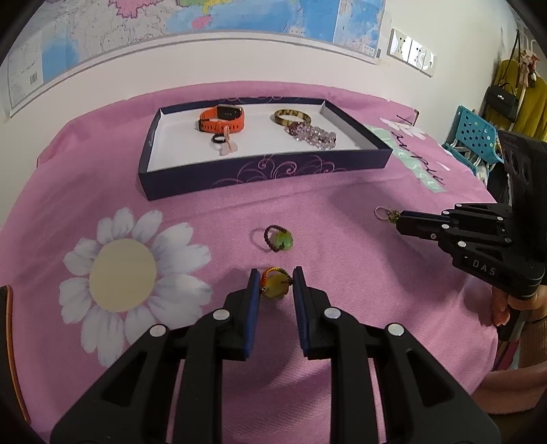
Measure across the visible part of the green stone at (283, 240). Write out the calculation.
Actual size ~ 1.6 cm
Opposite edges: (271, 241), (292, 240)
Apparent size = sqrt((292 - 271)**2 + (241 - 240)**2) = 21 px
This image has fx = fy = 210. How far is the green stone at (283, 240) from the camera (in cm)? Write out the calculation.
Depth = focal length * actual size / apparent size = 210 * 1.6 / 21 = 16.0 cm
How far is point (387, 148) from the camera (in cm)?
25.1
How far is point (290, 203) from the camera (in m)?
0.194
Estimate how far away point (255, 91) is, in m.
0.363
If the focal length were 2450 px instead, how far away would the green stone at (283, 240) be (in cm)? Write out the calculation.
Depth = focal length * actual size / apparent size = 2450 * 1.6 / 21 = 186.7 cm
